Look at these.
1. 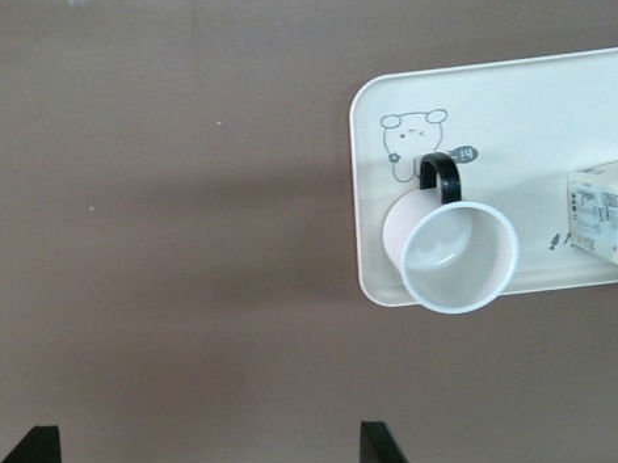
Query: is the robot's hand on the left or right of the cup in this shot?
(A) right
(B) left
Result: B
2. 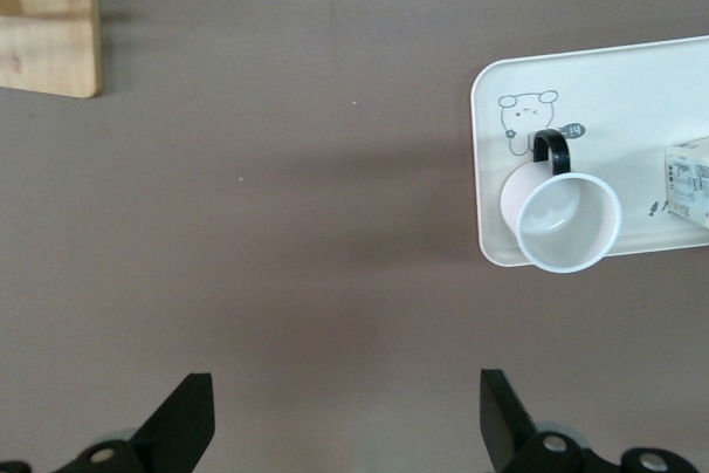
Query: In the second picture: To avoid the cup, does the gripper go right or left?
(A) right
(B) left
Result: B
